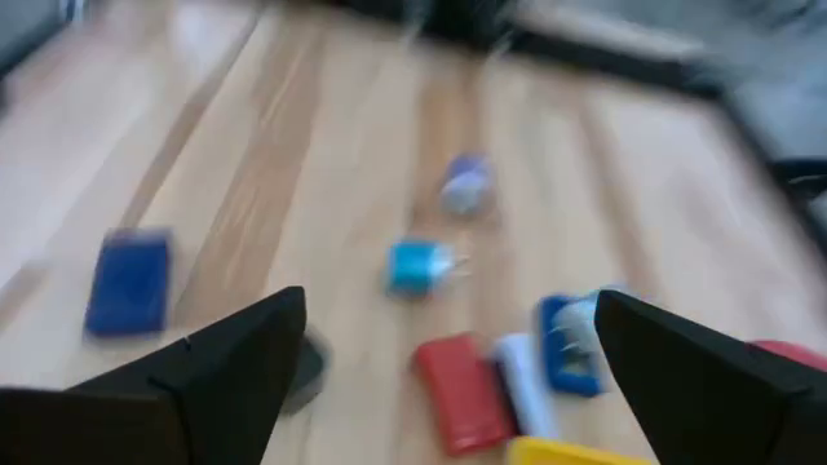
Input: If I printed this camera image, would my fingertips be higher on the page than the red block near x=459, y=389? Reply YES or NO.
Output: YES
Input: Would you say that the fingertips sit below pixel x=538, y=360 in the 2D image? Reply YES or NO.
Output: NO
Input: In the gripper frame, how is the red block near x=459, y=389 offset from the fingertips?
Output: 1.4 centimetres right, 10.7 centimetres down, 9.3 centimetres forward
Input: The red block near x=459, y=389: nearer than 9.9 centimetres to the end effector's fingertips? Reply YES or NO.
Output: NO
